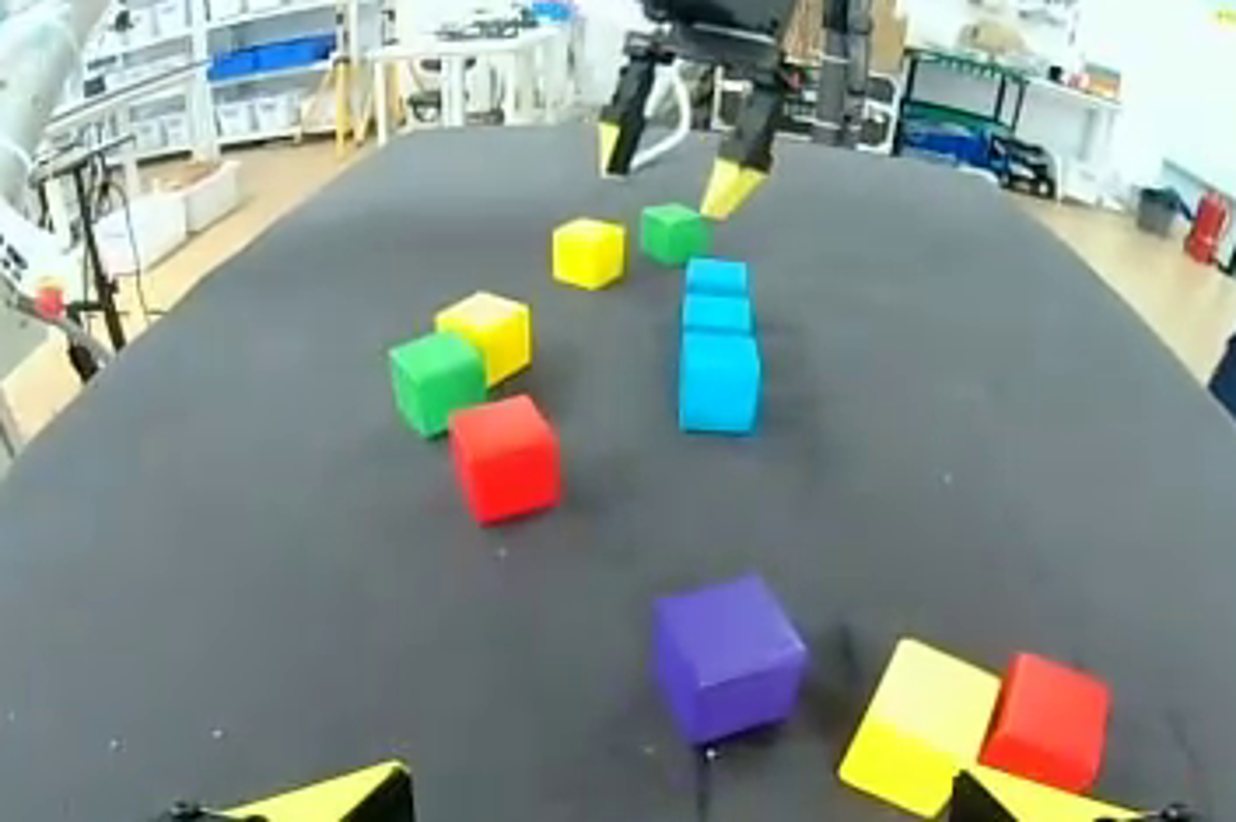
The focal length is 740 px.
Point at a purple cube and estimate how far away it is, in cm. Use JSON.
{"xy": [730, 648], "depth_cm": 18.0}
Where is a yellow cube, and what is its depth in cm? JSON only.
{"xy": [933, 708], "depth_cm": 17.1}
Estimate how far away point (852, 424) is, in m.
0.317
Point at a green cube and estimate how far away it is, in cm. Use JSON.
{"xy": [432, 369], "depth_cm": 26.9}
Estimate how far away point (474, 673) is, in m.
0.202
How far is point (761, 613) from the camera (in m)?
0.190
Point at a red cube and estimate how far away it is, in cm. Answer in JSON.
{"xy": [502, 438], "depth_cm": 23.7}
